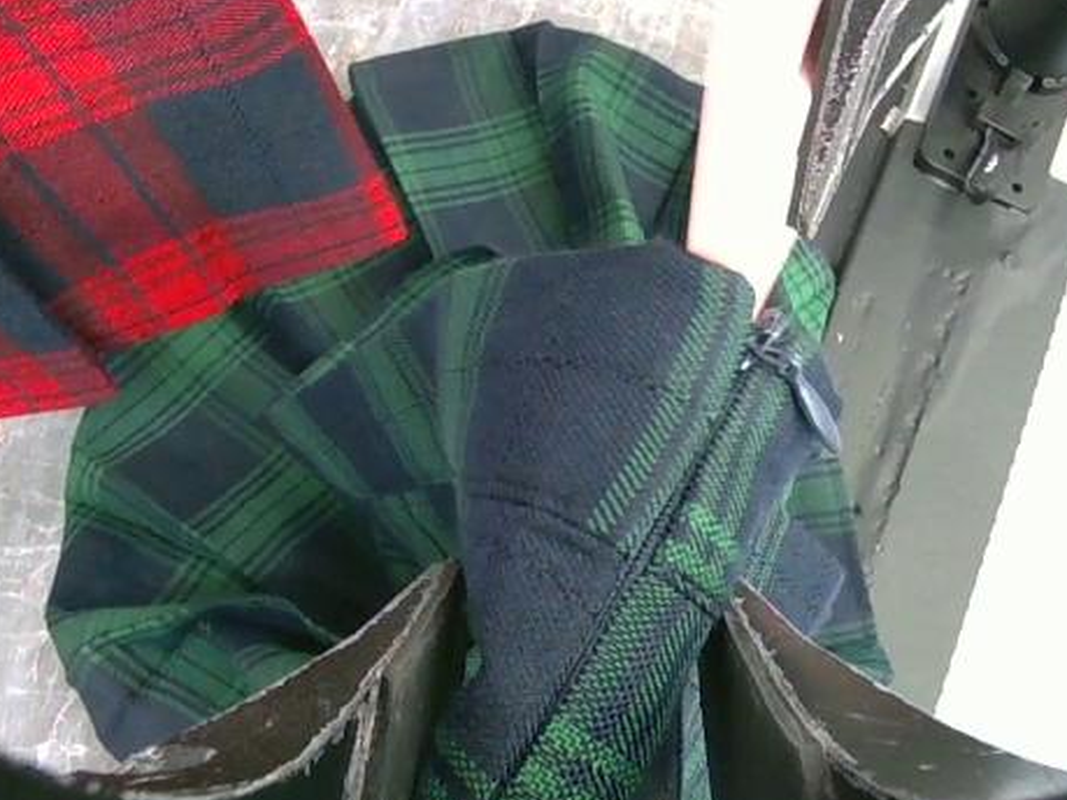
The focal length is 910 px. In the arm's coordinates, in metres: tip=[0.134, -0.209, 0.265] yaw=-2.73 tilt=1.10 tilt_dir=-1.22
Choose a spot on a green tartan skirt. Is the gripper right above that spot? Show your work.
Green tartan skirt: pixel (605, 463)
Spot straight below the gripper: (582, 579)
Gap right in the image ≈ 0.001 m
Gap up in the image ≈ 0.014 m
Image right, in the arm's axes = (cos(yaw), sin(yaw)) = (cos(-2.73), sin(-2.73)) = (-0.916, -0.400)
Image up, in the arm's axes = (-sin(yaw), cos(yaw)) = (0.400, -0.916)
Move = gap right × image right + gap up × image up = 0.001 × (-0.916, -0.400) + 0.014 × (0.400, -0.916) = (0.005, -0.013) m
New position = tip + move = (0.134, -0.209) + (0.005, -0.013) = (0.139, -0.222) m
Distance to move = √(0.005² + (-0.013)²) = 0.014 m
Lined up (within 0.02 m)? 0.014 < 0.02, so yes
